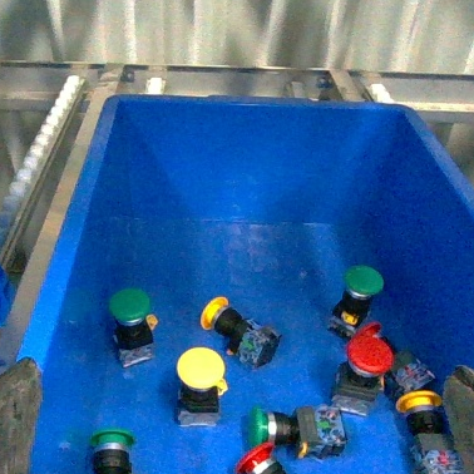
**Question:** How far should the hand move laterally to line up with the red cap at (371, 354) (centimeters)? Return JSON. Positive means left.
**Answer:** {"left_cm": -14.8}

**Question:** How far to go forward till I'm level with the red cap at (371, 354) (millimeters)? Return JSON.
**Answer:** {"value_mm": 258}

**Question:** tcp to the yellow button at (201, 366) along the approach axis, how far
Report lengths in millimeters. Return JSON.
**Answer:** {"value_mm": 254}

